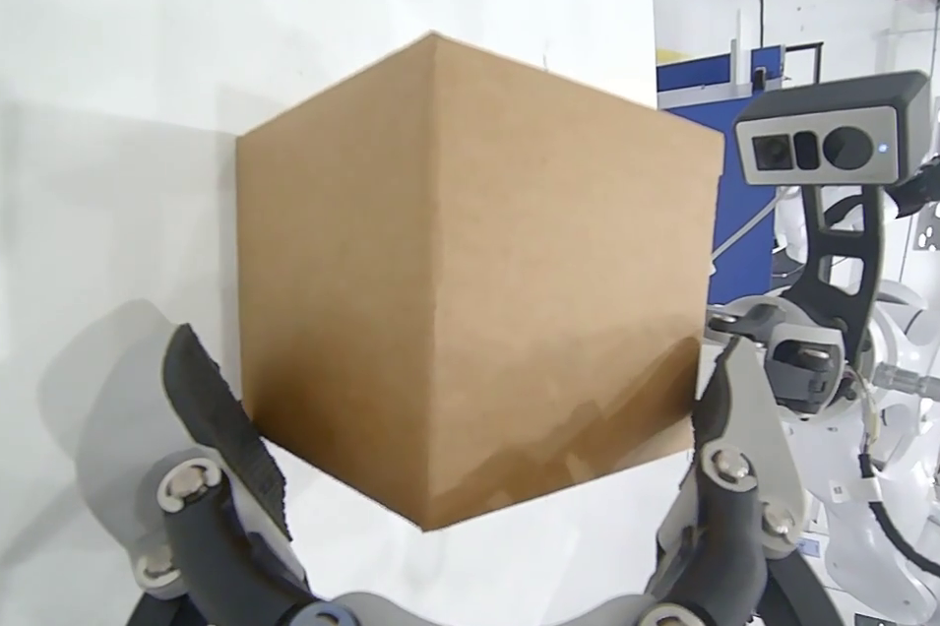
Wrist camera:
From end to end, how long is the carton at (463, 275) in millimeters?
125 mm.
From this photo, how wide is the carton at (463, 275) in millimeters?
Close to 87 mm.
